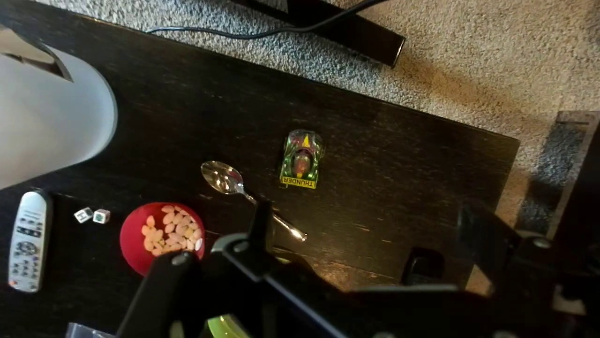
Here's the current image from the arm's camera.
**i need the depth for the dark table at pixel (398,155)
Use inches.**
20.7 inches.

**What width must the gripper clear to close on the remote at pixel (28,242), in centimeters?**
5.2 centimeters.

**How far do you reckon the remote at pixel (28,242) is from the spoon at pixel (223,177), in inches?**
12.3 inches.

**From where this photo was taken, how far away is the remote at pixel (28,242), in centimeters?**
52.0 centimeters.

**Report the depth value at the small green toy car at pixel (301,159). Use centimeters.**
48.1 centimeters.

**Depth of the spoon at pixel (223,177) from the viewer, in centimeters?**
51.2 centimeters.

